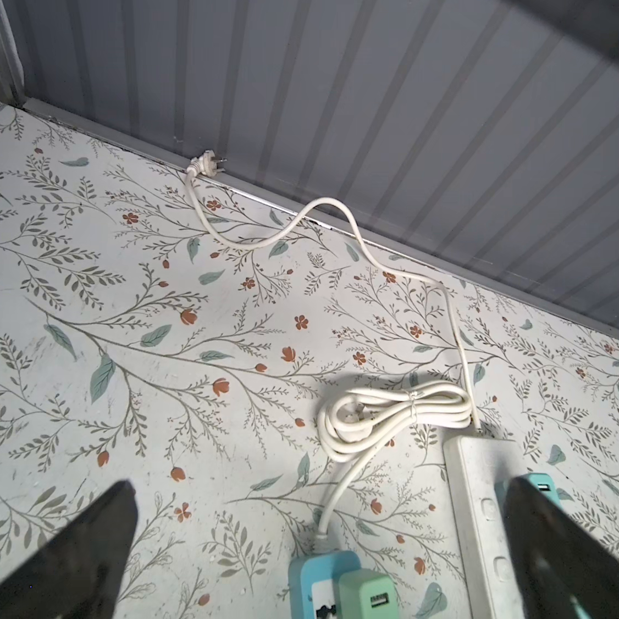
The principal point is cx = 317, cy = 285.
[request] From the gripper's fingertips, what is the position of the green adapter, in cm? Axes: x right, y up, z backward.
[reply] (3.1, -13.0, -13.8)
[request] What move, in cm along the camera axes (x right, y up, z backward), would bring the gripper's fingertips exactly to the power strip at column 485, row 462?
[reply] (16.3, -10.7, -26.8)
